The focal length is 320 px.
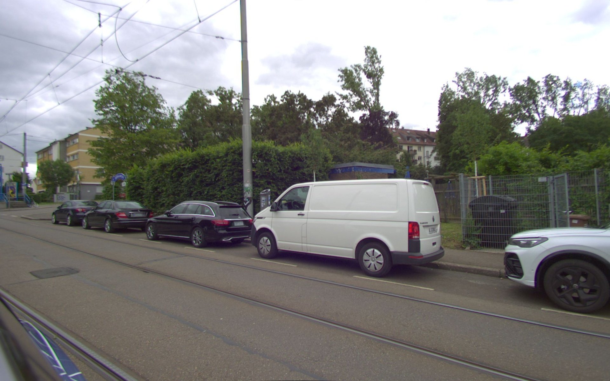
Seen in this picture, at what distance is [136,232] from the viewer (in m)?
13.5

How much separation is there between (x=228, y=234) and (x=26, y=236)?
8.06m

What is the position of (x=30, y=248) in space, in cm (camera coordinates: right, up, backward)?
(-759, -160, -893)

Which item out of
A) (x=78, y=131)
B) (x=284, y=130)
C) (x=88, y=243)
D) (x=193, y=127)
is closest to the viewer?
(x=88, y=243)

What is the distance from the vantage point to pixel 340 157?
2512cm

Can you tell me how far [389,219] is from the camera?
6.05 metres

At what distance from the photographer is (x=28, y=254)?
7956 mm

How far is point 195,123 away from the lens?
1971 inches

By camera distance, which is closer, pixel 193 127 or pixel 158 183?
pixel 158 183

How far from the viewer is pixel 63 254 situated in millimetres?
7901

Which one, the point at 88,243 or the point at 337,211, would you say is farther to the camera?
the point at 88,243

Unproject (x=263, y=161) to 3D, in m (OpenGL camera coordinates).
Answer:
(-1.65, 1.21, -14.13)

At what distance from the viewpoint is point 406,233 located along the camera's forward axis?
5840 mm

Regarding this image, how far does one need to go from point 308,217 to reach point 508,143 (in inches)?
406

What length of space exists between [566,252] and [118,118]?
99.6 feet

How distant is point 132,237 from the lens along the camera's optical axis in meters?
11.3

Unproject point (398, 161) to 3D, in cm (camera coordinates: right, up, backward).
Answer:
(744, 206, -2403)

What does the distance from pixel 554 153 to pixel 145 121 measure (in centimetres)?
3037

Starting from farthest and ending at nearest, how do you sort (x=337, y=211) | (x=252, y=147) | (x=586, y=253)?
(x=252, y=147), (x=337, y=211), (x=586, y=253)

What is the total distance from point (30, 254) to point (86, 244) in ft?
4.64

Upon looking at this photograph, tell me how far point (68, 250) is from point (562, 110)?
91806 mm

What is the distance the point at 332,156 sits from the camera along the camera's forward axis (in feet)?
56.2

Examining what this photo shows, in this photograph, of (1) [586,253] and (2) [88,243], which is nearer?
(1) [586,253]
